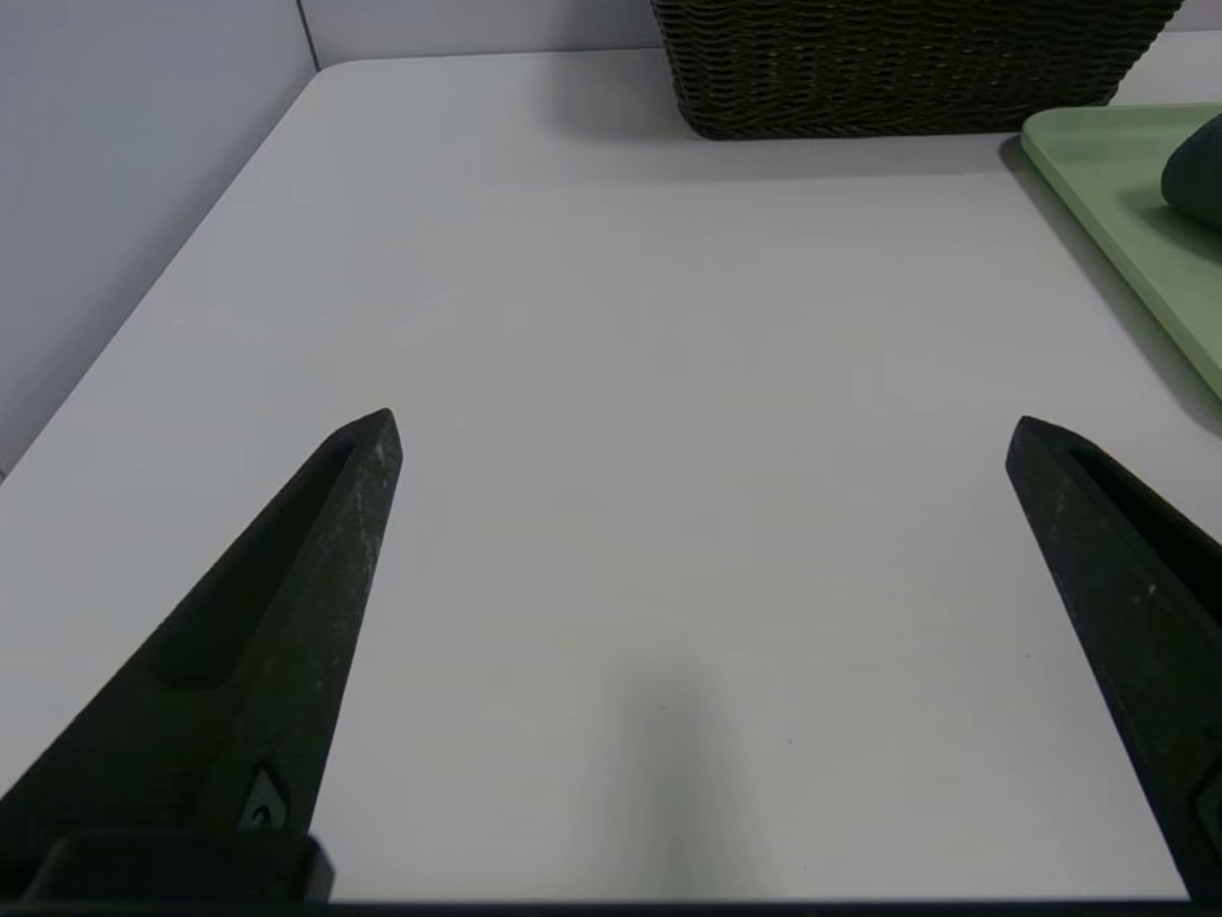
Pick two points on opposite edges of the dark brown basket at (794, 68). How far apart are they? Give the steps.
Real size ≈ 24.2 cm
Edges: (672, 69), (1128, 69)
Size in the image = 1128 - 672 = 456 px
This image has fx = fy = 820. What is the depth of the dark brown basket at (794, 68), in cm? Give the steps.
Depth = focal length × real size / size in the image = 820 × 24.2 / 456 = 43.5 cm
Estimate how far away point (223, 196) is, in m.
0.439
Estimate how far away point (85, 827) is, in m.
0.062
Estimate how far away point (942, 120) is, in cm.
45.0
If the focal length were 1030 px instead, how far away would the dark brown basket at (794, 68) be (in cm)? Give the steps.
Depth = focal length × real size / size in the image = 1030 × 24.2 / 456 = 54.7 cm
